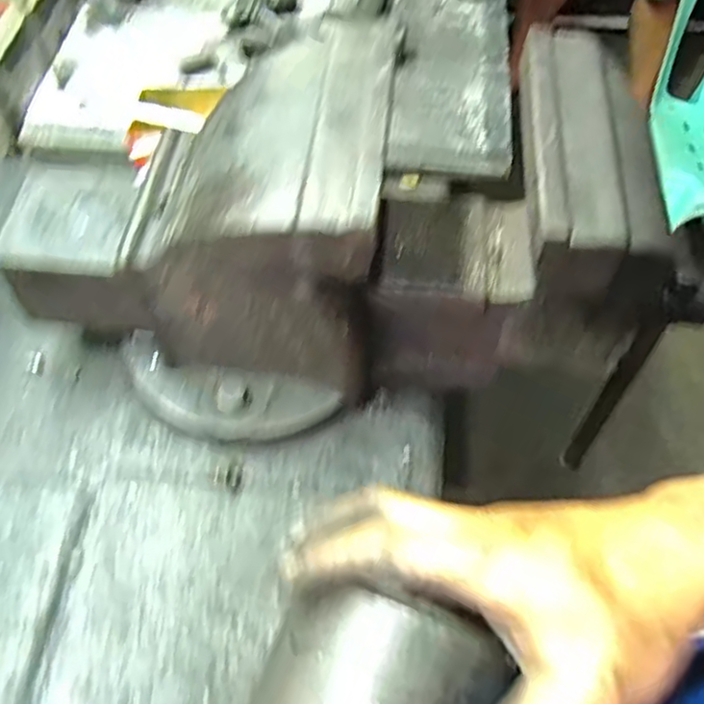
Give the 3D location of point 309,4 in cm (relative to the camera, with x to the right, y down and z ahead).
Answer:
(-5.9, -47.5, 91.9)

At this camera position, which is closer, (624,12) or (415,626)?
(415,626)

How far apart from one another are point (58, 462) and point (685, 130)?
4.776 feet

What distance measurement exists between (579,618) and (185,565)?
1.240ft

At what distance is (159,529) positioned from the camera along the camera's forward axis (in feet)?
1.84

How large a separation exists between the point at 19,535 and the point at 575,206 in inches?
19.68

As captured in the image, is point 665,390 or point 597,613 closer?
point 597,613

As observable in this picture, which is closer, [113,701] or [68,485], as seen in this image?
[113,701]

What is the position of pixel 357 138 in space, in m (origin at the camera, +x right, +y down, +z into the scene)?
(0.003, -0.133, 0.422)

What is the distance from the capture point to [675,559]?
0.26 meters

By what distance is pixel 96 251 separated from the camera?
0.52m

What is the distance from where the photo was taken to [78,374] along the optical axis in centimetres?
63.4

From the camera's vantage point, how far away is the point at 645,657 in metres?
0.24

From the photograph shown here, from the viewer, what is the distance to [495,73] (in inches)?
33.22

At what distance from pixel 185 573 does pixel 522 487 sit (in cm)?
108.9

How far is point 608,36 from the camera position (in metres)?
2.27

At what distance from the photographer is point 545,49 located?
46.9 cm

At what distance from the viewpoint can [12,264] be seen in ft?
1.73

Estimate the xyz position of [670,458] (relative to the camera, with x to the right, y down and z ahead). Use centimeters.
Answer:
(72.0, 24.0, 153.9)

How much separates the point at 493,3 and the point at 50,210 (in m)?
0.67

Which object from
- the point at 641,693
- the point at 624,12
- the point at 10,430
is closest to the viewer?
the point at 641,693

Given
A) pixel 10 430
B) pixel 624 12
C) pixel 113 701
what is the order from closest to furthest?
1. pixel 113 701
2. pixel 10 430
3. pixel 624 12

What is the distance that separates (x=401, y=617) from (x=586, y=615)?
70mm
